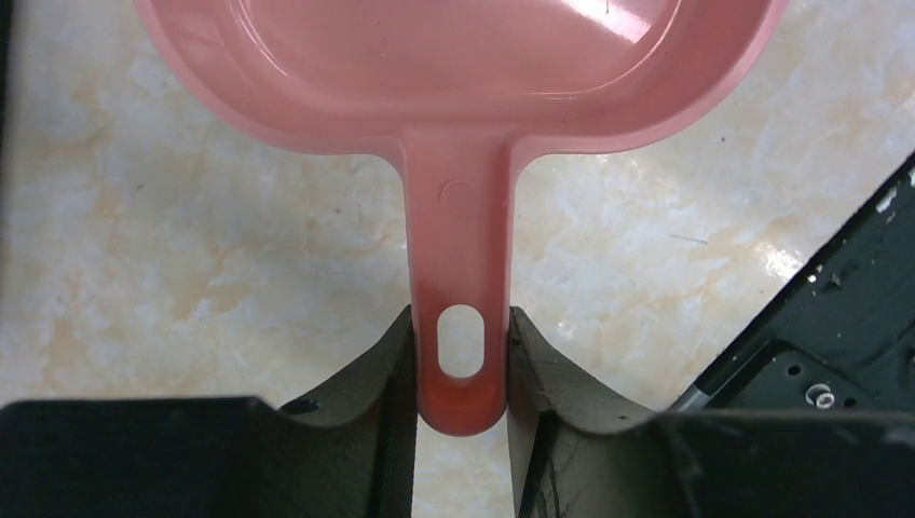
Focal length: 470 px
Calculate the distance from the pink dustpan at x=459, y=86 to the handle at x=459, y=175. Round it.
=> 3 cm
Does the width of the handle at x=459, y=175 exceed 6 cm?
A) No B) Yes
=> A
Camera-to-pink dustpan at x=459, y=86 range?
A) 12 cm B) 21 cm
=> A
